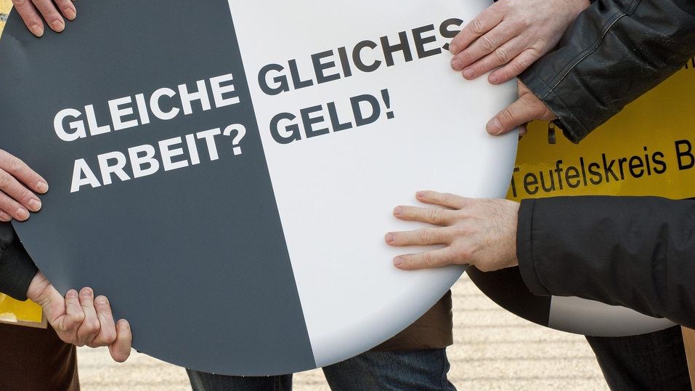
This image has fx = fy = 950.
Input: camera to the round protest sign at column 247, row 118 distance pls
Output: 1153 millimetres.
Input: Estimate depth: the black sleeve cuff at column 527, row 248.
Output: 1101 millimetres.
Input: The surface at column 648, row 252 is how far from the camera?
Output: 1068 millimetres.
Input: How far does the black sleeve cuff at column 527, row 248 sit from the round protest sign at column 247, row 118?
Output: 363 millimetres.
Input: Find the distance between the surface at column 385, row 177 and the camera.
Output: 1135 millimetres.
